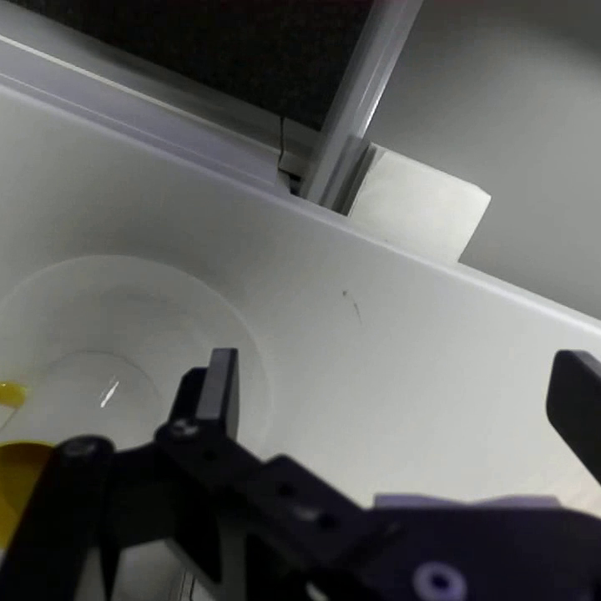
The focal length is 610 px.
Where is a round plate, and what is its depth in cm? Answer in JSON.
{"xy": [118, 305], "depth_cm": 36.4}
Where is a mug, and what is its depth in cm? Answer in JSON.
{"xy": [92, 397], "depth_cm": 34.2}
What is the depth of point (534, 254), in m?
0.58
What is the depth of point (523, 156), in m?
0.54
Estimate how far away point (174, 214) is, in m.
0.35
